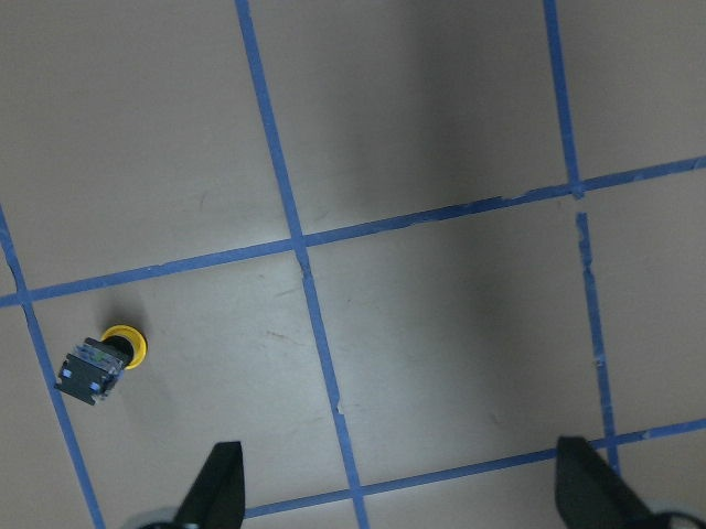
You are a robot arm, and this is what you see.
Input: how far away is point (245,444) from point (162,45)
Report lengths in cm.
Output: Looks like 34.6 centimeters.
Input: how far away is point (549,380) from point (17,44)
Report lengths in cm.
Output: Looks like 52.5 centimeters.
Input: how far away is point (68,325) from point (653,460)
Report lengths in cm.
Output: Looks like 54.4 centimeters.
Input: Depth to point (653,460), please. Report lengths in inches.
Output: The camera is 18.8 inches from point (653,460).
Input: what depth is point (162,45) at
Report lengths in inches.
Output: 15.8 inches or so.
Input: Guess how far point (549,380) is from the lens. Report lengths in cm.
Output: Roughly 46.1 centimeters.
